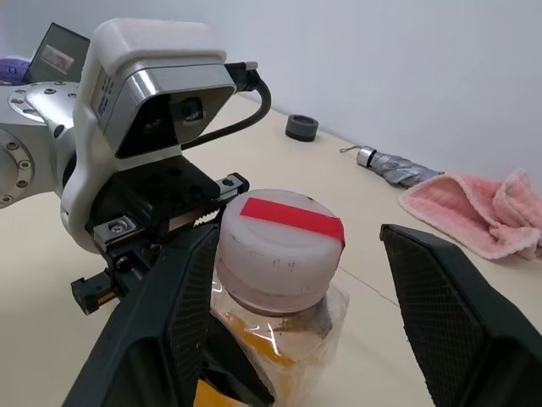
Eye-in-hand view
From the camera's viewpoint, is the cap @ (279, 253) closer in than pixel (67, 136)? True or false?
True

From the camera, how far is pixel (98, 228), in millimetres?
About 142 millimetres

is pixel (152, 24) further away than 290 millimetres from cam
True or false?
False

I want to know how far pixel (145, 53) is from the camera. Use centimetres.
About 10.9 centimetres

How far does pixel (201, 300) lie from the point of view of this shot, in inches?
About 3.2 inches

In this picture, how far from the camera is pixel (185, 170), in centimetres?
About 17.1 centimetres

